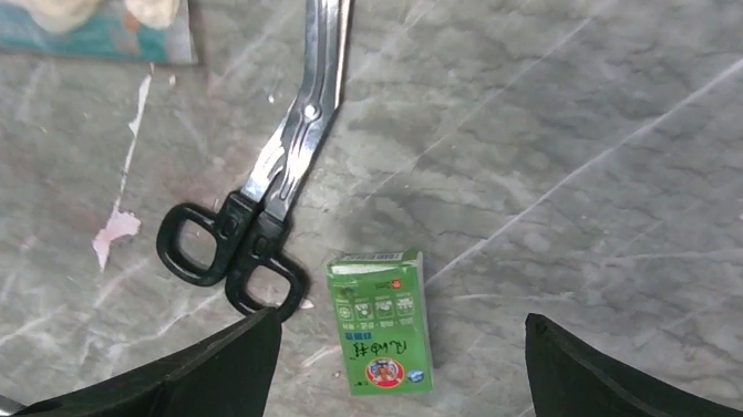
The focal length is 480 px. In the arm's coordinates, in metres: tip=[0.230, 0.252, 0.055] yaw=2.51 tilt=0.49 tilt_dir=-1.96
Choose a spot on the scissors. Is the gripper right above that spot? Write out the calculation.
Scissors: at (247, 227)
Spot straight below the gripper: (411, 286)
Gap right in the picture ~ -0.065 m
Gap up in the picture ~ 0.017 m
Picture right, in the arm's axes = (cos(yaw), sin(yaw)) = (cos(2.51), sin(2.51)) = (-0.807, 0.590)
Picture up, in the arm's axes = (-sin(yaw), cos(yaw)) = (-0.590, -0.807)
Move = gap right * picture right + gap up * picture up = -0.065 * (-0.807, 0.590) + 0.017 * (-0.590, -0.807) = (0.042, -0.052) m
New position = tip + move = (0.230, 0.252) + (0.042, -0.052) = (0.272, 0.200) m
Distance to move = sqrt(0.042**2 + (-0.052)**2) = 0.067 m
Lined up (within 0.02 m)? 0.067 >= 0.02, so no
